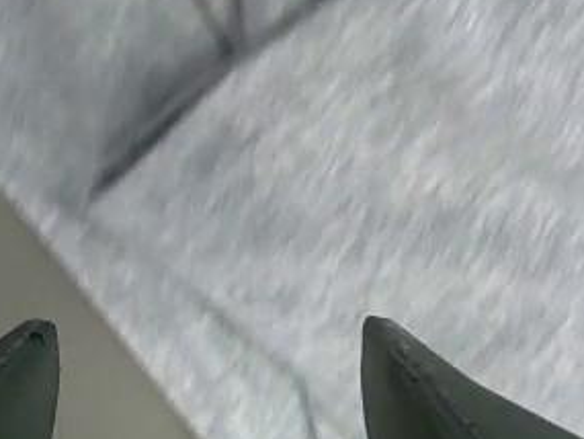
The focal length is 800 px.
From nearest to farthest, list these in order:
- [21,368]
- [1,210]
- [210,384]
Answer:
[21,368]
[1,210]
[210,384]

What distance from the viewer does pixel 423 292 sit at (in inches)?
9.09

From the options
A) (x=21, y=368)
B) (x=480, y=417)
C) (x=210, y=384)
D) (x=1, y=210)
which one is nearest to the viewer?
(x=480, y=417)

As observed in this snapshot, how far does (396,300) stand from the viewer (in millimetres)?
230

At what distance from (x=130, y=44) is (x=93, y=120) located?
21 millimetres

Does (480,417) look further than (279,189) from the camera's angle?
No

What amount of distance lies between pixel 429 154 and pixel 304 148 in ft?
0.110

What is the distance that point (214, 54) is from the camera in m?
0.206

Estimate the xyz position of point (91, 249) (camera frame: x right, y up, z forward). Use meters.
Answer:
(-0.054, -0.008, 0.209)

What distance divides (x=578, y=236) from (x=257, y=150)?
0.096m

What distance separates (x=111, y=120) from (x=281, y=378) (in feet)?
0.294

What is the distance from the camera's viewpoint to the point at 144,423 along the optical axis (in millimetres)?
227

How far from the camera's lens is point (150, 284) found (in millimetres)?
216

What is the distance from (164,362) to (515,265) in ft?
0.336

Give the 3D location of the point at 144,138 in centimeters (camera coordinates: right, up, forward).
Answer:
(-3.9, 2.1, 20.6)

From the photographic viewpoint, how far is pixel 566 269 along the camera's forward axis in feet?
0.779

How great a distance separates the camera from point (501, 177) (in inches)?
8.82

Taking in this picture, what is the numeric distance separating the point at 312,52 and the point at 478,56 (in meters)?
0.043

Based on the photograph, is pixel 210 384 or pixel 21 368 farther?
pixel 210 384

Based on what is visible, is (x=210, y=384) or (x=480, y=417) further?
(x=210, y=384)

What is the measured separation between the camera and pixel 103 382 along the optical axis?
220mm

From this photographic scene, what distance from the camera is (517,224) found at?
0.229 metres

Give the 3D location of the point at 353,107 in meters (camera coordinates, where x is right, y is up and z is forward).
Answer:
(0.015, 0.029, 0.211)
